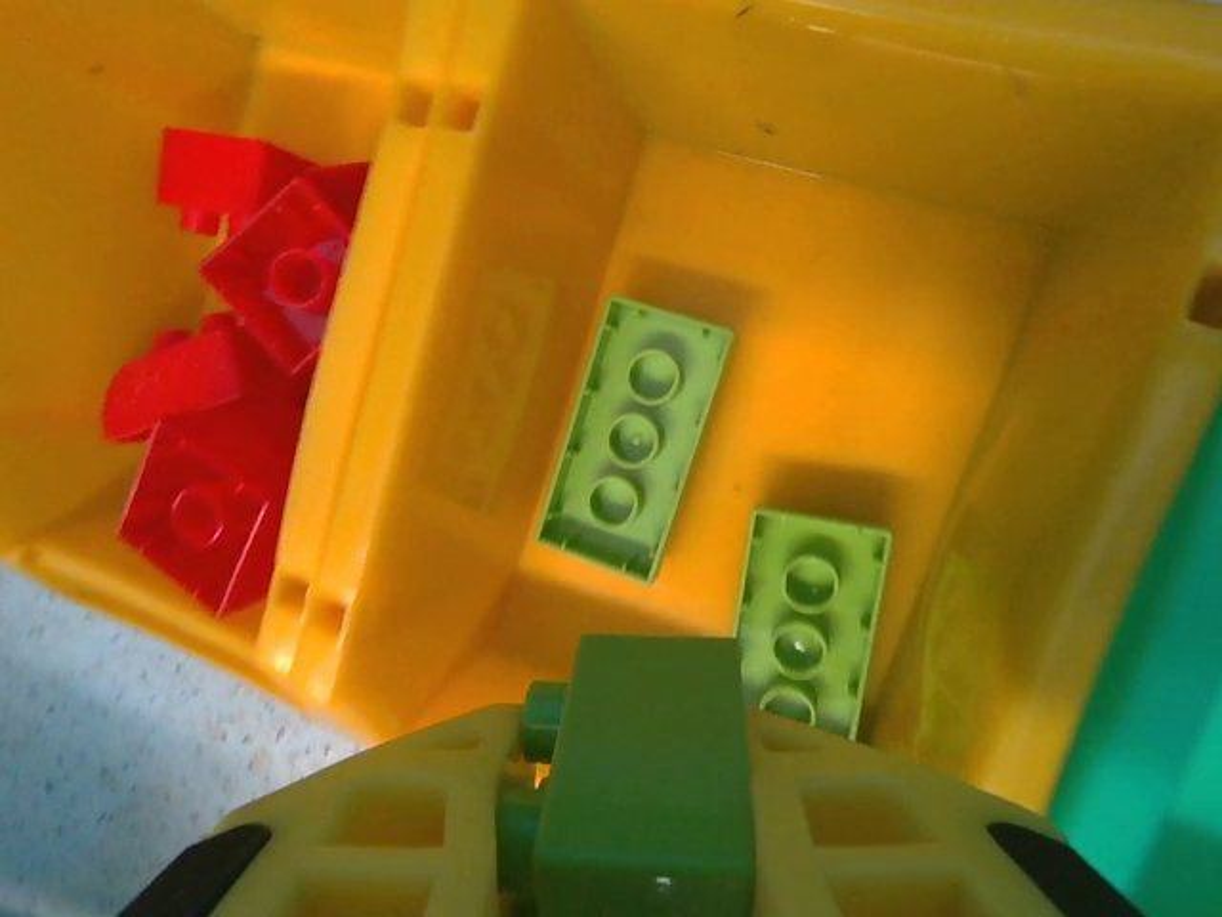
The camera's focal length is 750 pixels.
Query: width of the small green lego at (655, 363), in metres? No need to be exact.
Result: I'd say 0.03 m.
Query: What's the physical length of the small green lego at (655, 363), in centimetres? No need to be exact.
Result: Around 6 cm, longest side.
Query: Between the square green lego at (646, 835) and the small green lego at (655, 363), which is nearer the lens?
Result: The square green lego is nearer.
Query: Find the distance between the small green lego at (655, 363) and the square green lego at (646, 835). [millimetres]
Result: Straight line: 131 mm.
